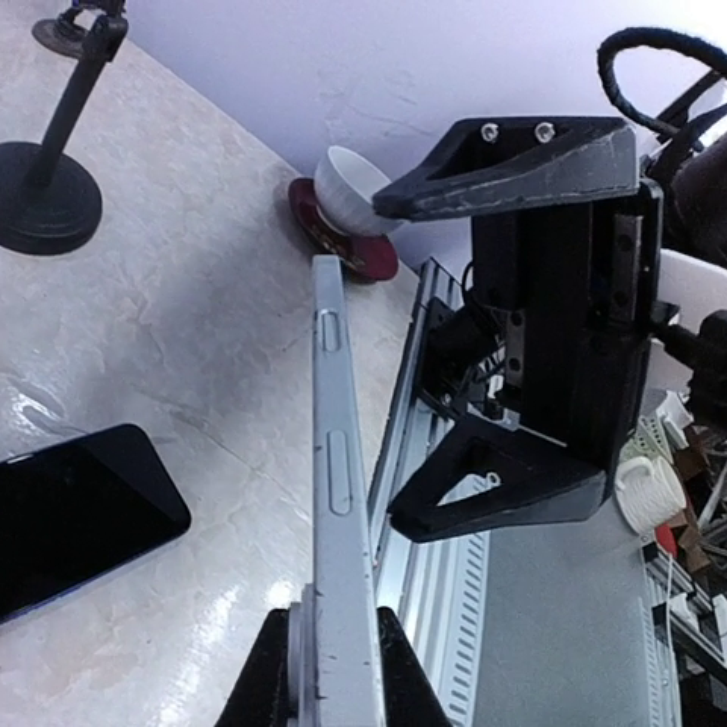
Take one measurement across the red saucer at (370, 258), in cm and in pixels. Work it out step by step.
True span ≈ 15.2 cm
Opposite edges: (287, 194), (394, 274)
Apparent span = √((394 − 287)² + (274 − 194)²) = 134 px
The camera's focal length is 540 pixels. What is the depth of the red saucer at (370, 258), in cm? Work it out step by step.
Depth = focal length × true span / apparent span = 540 × 15.2 / 134 = 61.3 cm
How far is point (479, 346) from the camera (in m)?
0.548
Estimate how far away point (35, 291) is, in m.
0.304
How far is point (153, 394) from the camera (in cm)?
32.3
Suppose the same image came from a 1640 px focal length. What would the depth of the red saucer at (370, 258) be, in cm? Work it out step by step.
Depth = focal length × true span / apparent span = 1640 × 15.2 / 134 = 186.0 cm
